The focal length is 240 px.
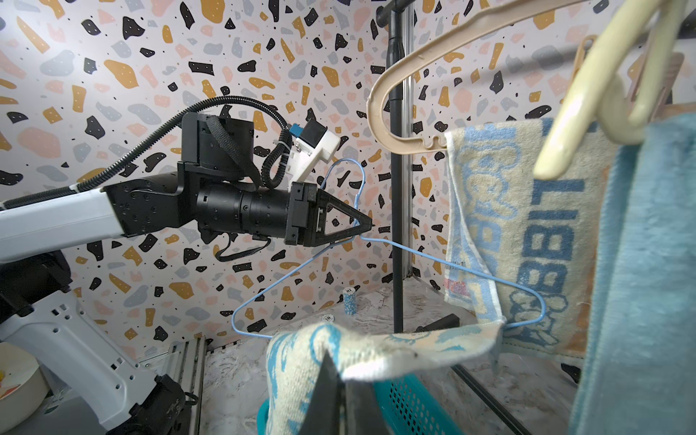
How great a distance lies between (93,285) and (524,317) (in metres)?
0.860

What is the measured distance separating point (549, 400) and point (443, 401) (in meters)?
0.204

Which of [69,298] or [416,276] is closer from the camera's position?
[69,298]

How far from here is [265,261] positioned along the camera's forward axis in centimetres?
75.5

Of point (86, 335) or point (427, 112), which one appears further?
point (427, 112)

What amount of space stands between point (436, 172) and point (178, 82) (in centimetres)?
74.0

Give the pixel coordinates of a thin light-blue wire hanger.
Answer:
(433, 258)

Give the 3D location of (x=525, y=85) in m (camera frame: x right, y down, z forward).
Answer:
(0.393, -0.263, 0.523)

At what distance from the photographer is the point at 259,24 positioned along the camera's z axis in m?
0.634

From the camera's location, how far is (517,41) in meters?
0.523

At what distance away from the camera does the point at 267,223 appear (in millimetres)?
280

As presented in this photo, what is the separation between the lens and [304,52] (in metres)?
0.687

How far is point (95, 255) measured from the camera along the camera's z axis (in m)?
0.578

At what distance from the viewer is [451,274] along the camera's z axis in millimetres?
281

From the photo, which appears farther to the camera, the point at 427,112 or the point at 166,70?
the point at 427,112

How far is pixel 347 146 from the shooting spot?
79.4 centimetres

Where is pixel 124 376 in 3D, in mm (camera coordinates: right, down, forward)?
(-323, 220, 359)

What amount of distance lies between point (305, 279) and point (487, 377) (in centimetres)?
54.5
